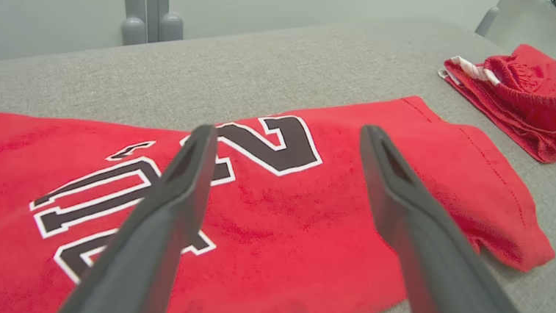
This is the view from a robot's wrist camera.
Point 297,17 — depth in cm? -> 75.5 centimeters
Tell me which of point 321,175 and point 378,47 is more distant from the lens. -> point 378,47
I need the actual distance from point 525,255 to point 378,47, not the on-screen one. In cm, please. -> 27.8 centimeters
Is point 264,138 further away from the camera than point 456,106? (yes/no) -> no
How far is point 421,294 from me, looking through this camera in cm? -> 7.0 centimeters
what is distance of point 525,255 to the camera
In cm, please. -> 23.3 centimeters
I want to know how far point 421,294 is from point 297,17. In cm, please. -> 76.1 centimeters
